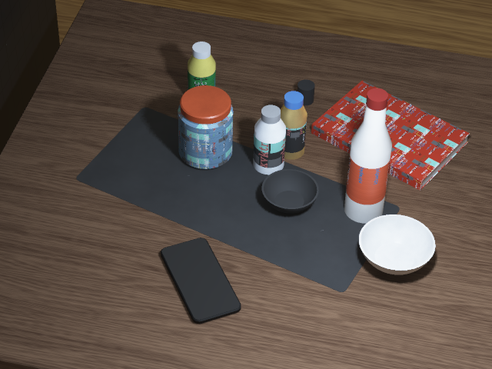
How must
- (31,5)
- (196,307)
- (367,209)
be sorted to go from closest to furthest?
(196,307) < (367,209) < (31,5)

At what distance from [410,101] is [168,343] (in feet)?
2.140

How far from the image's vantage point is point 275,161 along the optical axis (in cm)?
197.3

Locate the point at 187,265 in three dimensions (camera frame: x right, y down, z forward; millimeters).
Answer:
(-86, 119, 1839)

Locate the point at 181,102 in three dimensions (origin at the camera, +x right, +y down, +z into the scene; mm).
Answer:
(-101, -127, 1944)

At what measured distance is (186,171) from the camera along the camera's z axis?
199.2cm

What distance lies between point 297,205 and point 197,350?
316 millimetres

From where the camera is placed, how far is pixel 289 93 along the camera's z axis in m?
1.962

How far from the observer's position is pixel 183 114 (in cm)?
193.9

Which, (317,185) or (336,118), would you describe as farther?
(336,118)

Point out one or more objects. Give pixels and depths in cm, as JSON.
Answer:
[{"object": "book", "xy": [407, 131], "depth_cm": 204.4}, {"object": "cylinder", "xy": [307, 91], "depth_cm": 209.2}]

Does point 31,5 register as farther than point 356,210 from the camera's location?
Yes

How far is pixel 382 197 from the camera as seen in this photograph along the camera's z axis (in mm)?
1897

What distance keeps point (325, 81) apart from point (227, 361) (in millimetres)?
629

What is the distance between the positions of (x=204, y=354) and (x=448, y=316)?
0.355m

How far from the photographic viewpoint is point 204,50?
2039mm

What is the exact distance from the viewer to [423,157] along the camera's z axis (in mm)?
1998

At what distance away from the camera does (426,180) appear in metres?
1.980
